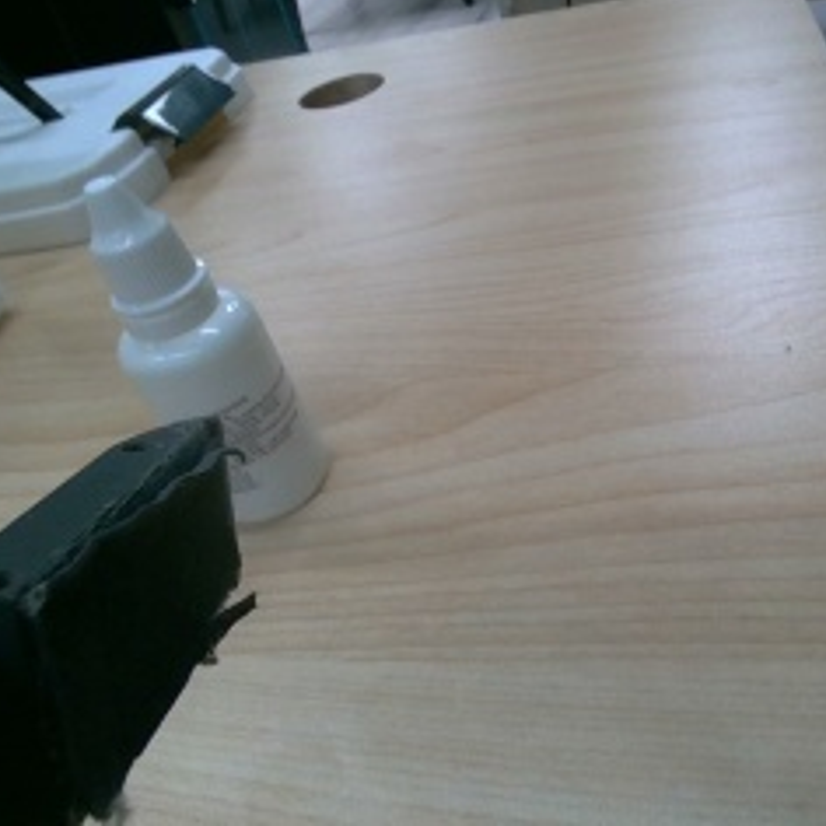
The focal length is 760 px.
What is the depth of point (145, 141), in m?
0.364
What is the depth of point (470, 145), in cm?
33.4
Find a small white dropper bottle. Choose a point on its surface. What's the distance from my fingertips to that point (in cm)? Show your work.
Where the fingertips would meet: at (576, 449), depth ≈ 11.2 cm
Small white dropper bottle: at (208, 362), depth ≈ 15.6 cm
Forward = object depth − fingertip depth = 15.6 − 11.2 = 4.4 cm
Right of the fingertips ≈ -7.2 cm
Down from the fingertips ≈ -1.5 cm
Straight-line distance = √(forward² + right² + down²) = √(4.4² + (-7.2)² + (-1.5)²) = 8.6 cm
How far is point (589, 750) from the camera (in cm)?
13.0
